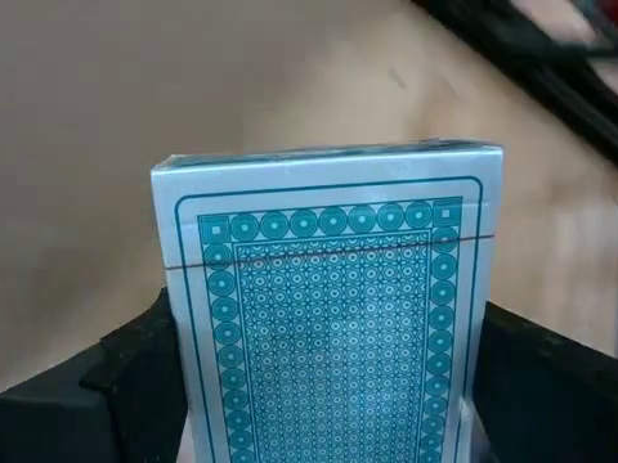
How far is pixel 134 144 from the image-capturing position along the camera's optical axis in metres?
0.268

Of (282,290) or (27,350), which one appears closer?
(282,290)

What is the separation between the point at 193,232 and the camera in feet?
0.259

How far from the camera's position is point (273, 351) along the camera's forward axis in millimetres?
88

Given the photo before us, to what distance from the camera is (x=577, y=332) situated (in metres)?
0.409

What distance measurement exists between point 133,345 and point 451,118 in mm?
392

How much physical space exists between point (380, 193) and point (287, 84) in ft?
0.903

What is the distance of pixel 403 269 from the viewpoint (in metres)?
0.085

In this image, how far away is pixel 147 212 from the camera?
0.261m

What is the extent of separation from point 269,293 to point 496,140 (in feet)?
1.325

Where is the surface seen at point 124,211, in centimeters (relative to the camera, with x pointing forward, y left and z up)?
(25.5, 11.6, 1.2)

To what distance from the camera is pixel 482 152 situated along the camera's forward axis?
0.267 ft

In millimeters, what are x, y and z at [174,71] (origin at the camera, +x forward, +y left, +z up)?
(292, 96, 114)

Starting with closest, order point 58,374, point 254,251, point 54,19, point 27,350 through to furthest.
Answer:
point 58,374 < point 254,251 < point 27,350 < point 54,19

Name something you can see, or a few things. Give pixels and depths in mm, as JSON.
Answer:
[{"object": "teal patterned card pack", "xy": [322, 309], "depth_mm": 86}]

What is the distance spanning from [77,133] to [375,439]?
250 millimetres

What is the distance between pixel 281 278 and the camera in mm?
83

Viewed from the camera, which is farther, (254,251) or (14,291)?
(14,291)
